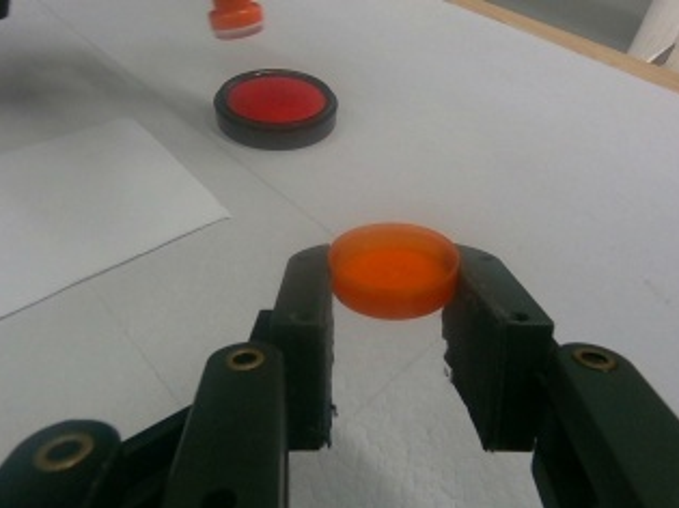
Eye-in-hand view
What would the coordinates of the orange lid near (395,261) be in the camera's reference frame (x right, y down, z forward), in centimetres?
Answer: (0.9, 0.1, 9.0)
